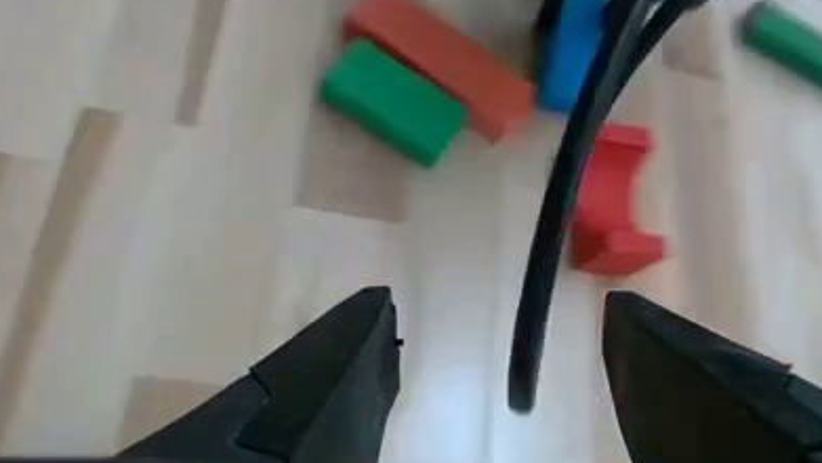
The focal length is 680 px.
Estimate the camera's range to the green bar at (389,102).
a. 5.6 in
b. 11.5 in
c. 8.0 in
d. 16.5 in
b
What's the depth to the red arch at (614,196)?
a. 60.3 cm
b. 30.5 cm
b
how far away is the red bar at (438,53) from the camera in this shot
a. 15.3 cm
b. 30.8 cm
b
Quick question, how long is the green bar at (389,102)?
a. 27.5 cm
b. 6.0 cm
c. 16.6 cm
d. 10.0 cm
b
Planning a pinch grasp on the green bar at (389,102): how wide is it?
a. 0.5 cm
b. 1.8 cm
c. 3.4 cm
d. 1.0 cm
c
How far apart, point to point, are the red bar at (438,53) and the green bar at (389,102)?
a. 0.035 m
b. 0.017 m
a
